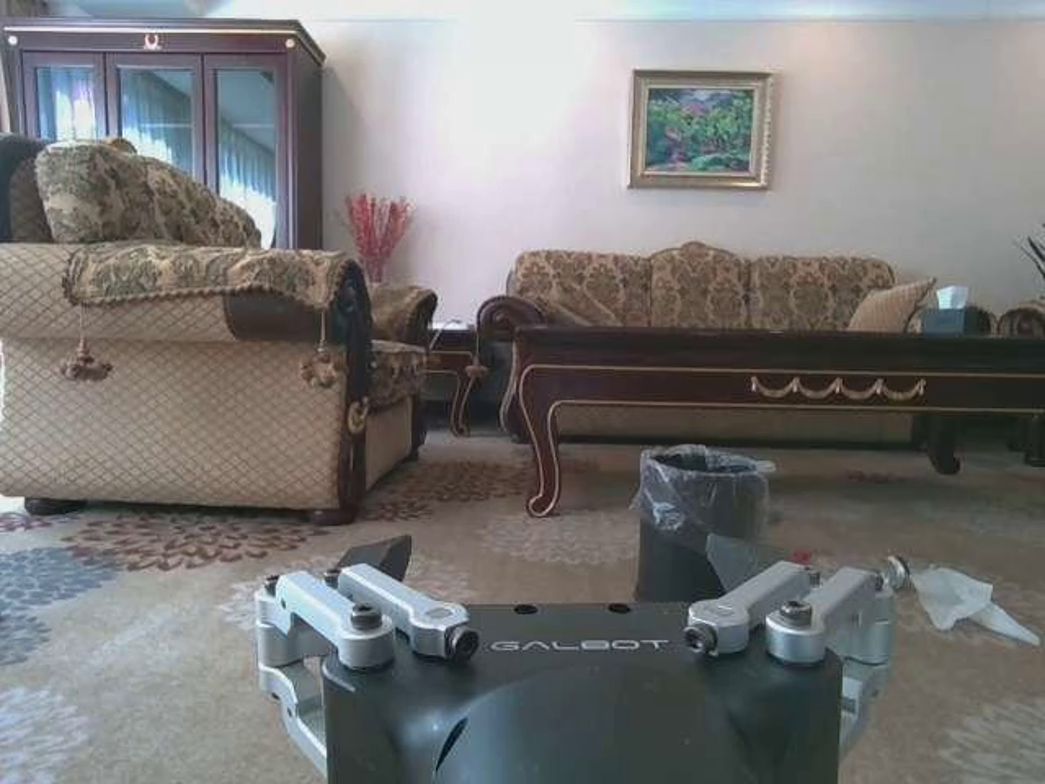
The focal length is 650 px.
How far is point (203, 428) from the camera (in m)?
1.540
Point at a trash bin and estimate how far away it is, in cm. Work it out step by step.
Position in the image: (702, 502)
Endpoints: (640, 522), (766, 522)
Span in the image = 766 - 640 = 126 px
Real span ≈ 21.7 cm
Depth = focal length × real span / span in the image = 650 × 21.7 / 126 = 111.9 cm
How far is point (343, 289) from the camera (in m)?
1.484
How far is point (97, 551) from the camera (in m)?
1.364
